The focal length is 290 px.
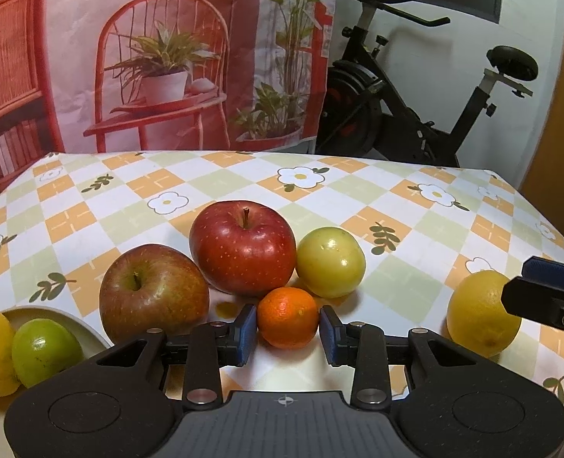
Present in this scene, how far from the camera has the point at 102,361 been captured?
0.069 m

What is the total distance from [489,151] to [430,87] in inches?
16.13

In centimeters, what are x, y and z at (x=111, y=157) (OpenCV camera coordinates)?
(-25.9, -11.2, 37.4)

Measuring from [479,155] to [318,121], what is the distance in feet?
2.564

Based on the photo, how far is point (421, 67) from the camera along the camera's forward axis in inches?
44.06

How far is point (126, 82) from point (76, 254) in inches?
23.83

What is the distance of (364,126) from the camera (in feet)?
3.947

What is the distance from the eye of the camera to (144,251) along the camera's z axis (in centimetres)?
13.9

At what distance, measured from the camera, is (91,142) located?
0.613 meters

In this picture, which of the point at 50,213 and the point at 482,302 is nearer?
the point at 482,302

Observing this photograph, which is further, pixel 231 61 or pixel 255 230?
pixel 231 61

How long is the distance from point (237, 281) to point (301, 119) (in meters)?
1.116

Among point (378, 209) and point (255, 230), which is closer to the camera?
point (255, 230)

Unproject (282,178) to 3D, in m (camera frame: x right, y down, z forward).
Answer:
(0.000, -0.059, 0.337)

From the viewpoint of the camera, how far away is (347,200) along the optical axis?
307 mm

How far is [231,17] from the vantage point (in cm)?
69.6

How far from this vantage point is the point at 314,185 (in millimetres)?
328

